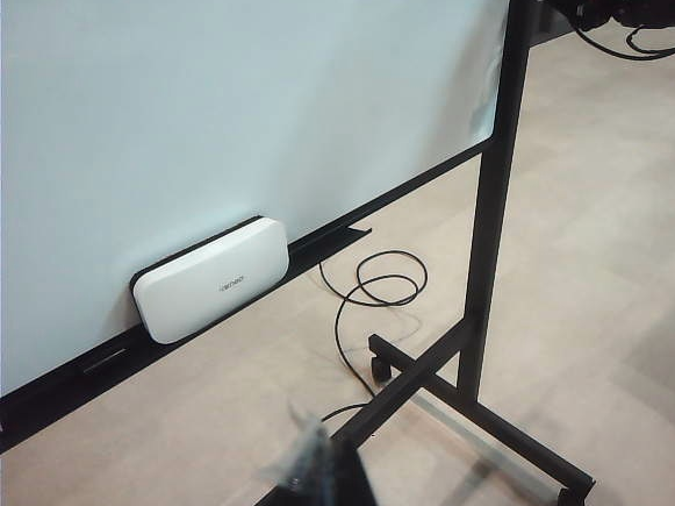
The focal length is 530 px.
- Is the gripper going to be short of the whiteboard at (189, 95) even after moving 20 inches in the direction it points? True or false?
- False.
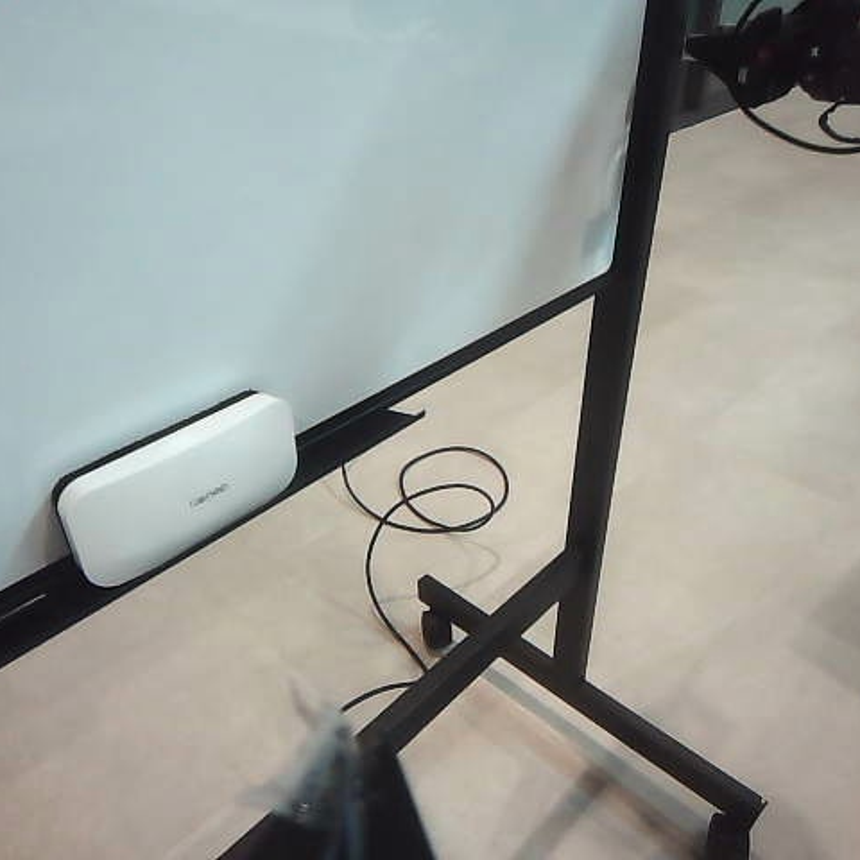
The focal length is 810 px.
- Is the gripper going to be short of the whiteboard at (137, 210) even after moving 5 inches in the direction it points? True or false?
- True.
